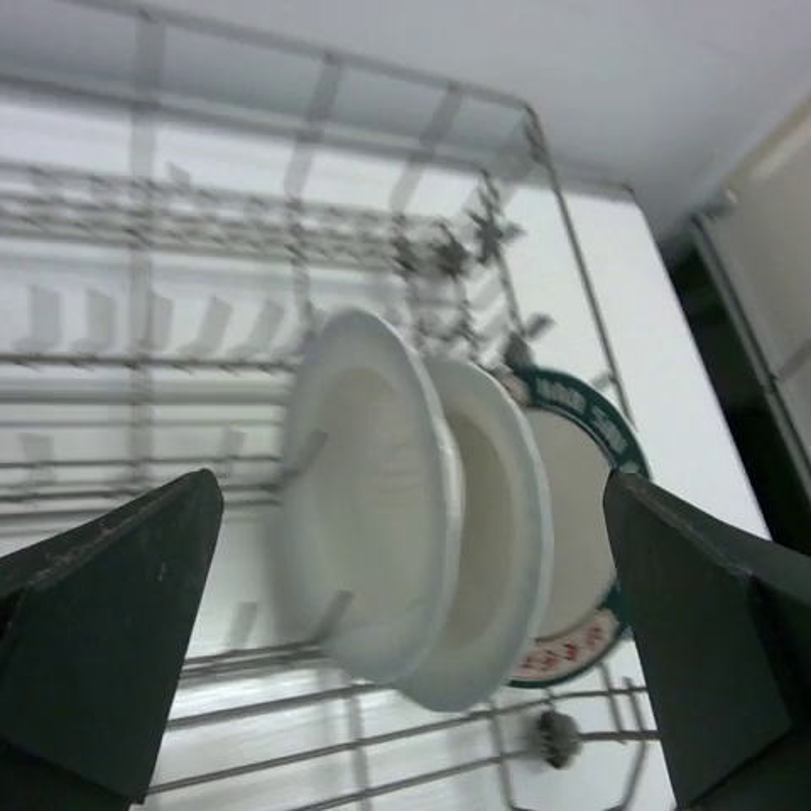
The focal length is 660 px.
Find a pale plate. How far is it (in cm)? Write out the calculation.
Location: (585, 438)
Opposite edges: (574, 379), (582, 671)
Apparent span = sqrt((582 - 574)**2 + (671 - 379)**2) = 292 px
Real span ~ 15.8 cm
Depth = focal length * real span / apparent span = 660 * 15.8 / 292 = 35.7 cm
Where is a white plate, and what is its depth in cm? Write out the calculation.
Location: (370, 516)
Opposite edges: (362, 675), (380, 319)
Apparent span = sqrt((380 - 362)**2 + (675 - 319)**2) = 356 px
Real span ~ 17.9 cm
Depth = focal length * real span / apparent span = 660 * 17.9 / 356 = 33.2 cm
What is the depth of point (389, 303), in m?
0.552
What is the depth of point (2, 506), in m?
0.372
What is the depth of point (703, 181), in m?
0.881
